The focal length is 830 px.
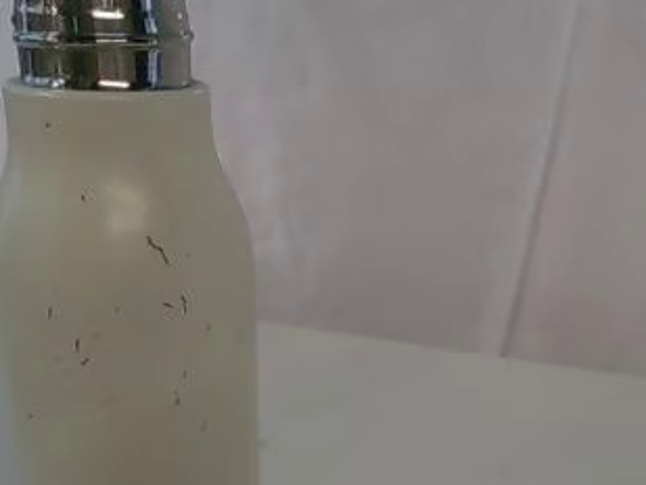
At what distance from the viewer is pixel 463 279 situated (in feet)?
1.96

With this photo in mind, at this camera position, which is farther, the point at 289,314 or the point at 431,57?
the point at 289,314

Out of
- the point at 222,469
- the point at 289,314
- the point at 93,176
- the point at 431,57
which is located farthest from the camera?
the point at 289,314

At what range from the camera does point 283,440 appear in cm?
44.9

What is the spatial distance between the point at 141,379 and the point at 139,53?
0.247 ft

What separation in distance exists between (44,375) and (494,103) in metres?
0.42

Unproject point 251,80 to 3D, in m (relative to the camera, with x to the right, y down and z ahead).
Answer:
(-0.049, -0.116, 0.629)

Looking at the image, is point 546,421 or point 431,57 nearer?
point 546,421

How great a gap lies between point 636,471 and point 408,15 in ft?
1.10

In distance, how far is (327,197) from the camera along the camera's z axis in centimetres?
62.5

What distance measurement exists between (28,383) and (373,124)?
1.379 ft

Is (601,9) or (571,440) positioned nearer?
(571,440)

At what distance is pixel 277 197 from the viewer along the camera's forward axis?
0.64 m

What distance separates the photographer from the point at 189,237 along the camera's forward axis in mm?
202

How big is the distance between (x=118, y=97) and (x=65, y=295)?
0.05m

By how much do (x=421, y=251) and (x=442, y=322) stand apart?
5.6 cm

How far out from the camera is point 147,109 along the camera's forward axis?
197mm

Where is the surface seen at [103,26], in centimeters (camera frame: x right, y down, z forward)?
(-4.7, -4.7, 19.7)

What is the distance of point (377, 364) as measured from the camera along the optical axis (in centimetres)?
54.4

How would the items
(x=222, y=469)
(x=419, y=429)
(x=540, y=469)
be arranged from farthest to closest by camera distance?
(x=419, y=429)
(x=540, y=469)
(x=222, y=469)

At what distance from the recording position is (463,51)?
1.848 feet

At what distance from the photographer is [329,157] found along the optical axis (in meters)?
0.62

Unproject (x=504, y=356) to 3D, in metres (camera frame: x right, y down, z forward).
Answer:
(0.134, 0.084, 0.595)
